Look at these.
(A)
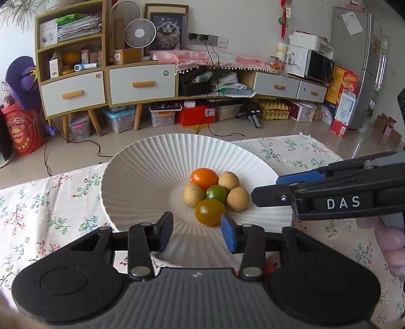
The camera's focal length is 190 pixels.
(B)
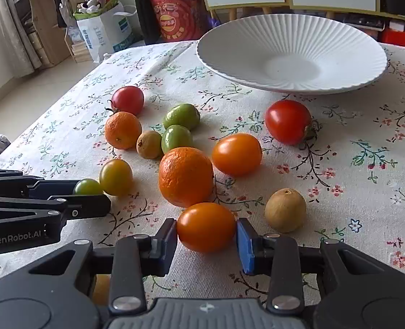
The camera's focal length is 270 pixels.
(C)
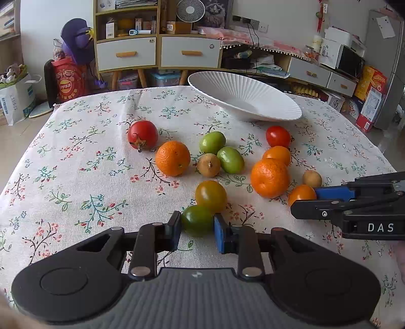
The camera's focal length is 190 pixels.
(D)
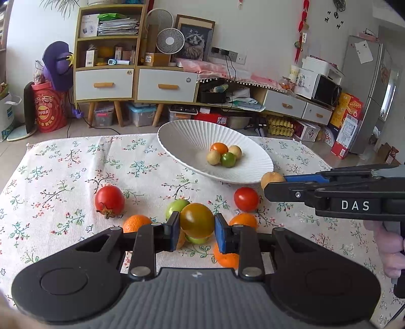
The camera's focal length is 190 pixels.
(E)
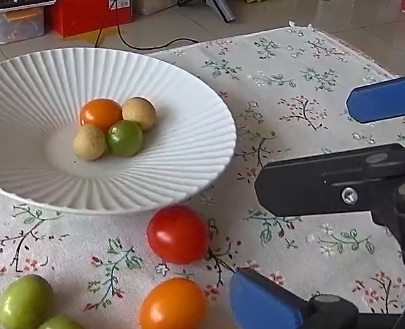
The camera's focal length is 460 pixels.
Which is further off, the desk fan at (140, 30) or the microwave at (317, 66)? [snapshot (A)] microwave
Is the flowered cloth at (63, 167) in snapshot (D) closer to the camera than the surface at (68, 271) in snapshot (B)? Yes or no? No.
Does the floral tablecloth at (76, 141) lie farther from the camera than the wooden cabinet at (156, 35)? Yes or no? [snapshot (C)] No.
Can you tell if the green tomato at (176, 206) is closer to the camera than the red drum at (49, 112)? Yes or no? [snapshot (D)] Yes.
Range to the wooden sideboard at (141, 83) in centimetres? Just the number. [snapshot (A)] 87.1
